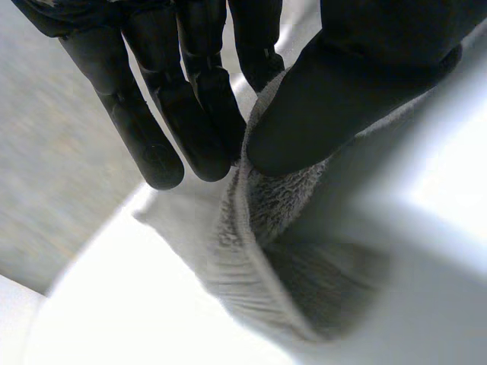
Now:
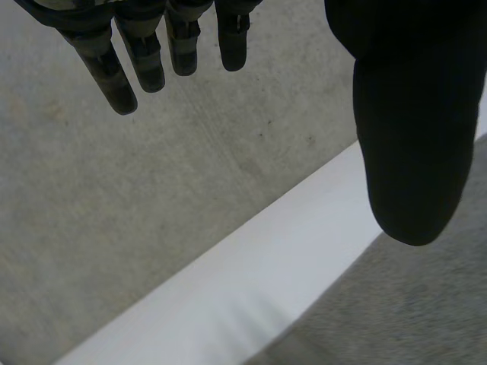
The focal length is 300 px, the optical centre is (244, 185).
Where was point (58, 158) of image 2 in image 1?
out of view
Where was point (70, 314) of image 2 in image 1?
[60, 227]
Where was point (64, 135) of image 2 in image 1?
out of view
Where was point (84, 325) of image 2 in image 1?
[78, 234]
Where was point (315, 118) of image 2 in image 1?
out of view
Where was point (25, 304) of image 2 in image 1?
[10, 226]
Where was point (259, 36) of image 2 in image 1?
out of view
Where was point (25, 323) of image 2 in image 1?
[19, 243]
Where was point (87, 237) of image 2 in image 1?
[47, 150]
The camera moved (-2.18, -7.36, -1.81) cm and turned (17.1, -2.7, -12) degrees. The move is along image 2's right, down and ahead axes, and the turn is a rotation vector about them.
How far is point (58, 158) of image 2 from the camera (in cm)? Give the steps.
In image 1: out of view, so can't triangulate
Depth by eye: about 56.8 cm
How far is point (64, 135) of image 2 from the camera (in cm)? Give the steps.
In image 1: out of view, so can't triangulate
Depth by eye: about 57.1 cm
